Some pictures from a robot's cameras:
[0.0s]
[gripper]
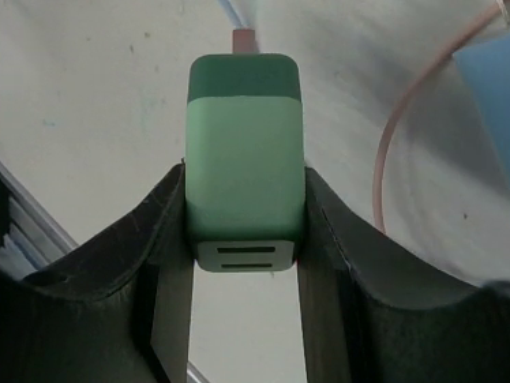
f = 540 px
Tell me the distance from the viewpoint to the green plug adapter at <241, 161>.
roughly 0.122m
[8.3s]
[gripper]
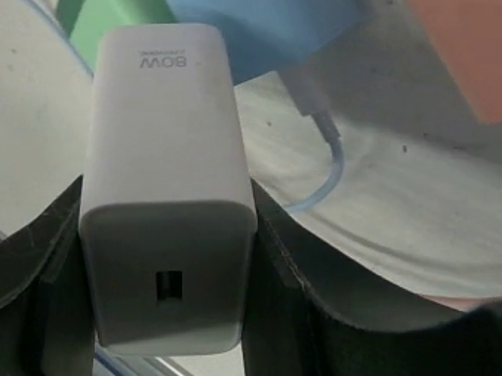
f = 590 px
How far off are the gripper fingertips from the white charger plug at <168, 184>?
roughly 0.040m
